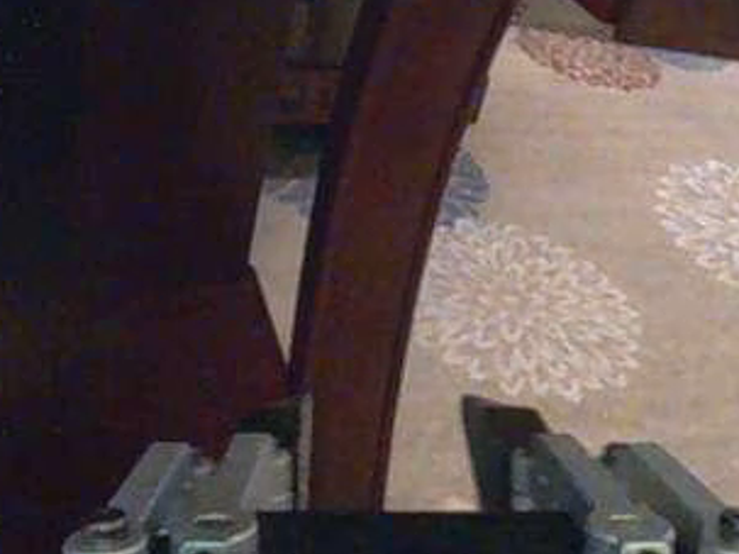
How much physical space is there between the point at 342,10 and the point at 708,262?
633mm

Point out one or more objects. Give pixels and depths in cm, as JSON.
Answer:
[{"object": "curved table leg", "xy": [418, 81], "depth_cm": 46.8}]

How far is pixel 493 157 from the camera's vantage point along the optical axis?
4.850 ft

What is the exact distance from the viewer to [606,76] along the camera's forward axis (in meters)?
1.82

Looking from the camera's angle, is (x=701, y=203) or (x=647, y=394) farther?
(x=701, y=203)

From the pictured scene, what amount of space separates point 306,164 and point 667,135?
2.303 ft

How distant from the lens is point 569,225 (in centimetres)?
136.9

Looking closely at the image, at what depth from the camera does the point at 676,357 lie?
3.905 ft

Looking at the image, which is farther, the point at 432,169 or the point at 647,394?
the point at 647,394

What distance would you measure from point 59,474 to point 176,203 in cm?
26.6

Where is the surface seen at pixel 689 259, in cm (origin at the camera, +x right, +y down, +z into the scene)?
(45.4, -2.6, 136.6)

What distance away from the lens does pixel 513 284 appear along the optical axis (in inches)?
48.57

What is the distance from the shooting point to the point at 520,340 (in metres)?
1.15

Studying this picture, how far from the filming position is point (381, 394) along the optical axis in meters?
0.61

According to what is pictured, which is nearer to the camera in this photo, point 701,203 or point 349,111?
point 349,111

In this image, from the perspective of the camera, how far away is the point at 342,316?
0.56 m

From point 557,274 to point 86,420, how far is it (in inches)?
26.43

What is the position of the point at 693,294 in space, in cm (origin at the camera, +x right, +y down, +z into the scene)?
(43.8, 2.2, 130.3)
